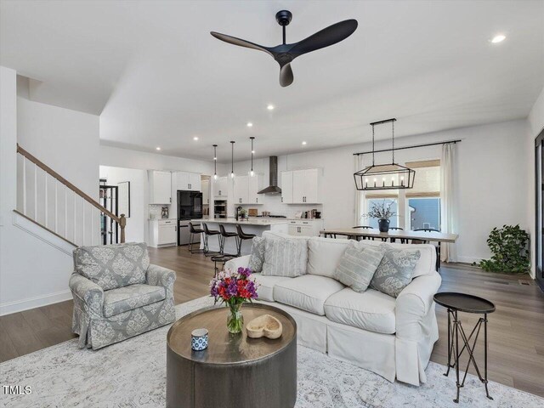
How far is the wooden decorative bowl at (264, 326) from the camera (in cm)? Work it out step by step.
Endpoints: (245, 326), (282, 326)
Real span ≈ 24.7 cm
Span in the image = 282 - 245 = 37 px
Focal length ≈ 280 px
Distance from the camera = focal length · real span / span in the image = 280 · 24.7 / 37 = 186.9 cm
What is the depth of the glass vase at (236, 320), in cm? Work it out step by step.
Endpoints: (235, 304), (235, 334)
Real span ≈ 20.5 cm
Span in the image = 334 - 304 = 30 px
Distance from the camera = focal length · real span / span in the image = 280 · 20.5 / 30 = 191.3 cm
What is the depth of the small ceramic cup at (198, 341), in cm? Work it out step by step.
Endpoints: (199, 328), (199, 351)
Real span ≈ 13.8 cm
Span in the image = 351 - 328 = 23 px
Distance from the camera = focal length · real span / span in the image = 280 · 13.8 / 23 = 168.0 cm
